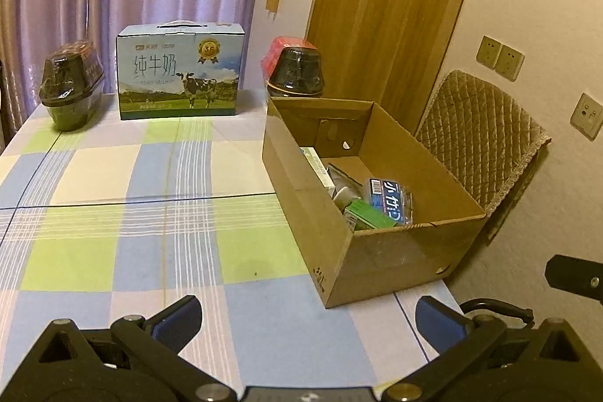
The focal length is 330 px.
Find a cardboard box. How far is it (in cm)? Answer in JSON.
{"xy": [353, 135], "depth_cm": 62.9}
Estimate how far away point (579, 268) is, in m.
0.14
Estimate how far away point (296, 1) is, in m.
0.82
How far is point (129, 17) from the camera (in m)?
1.14
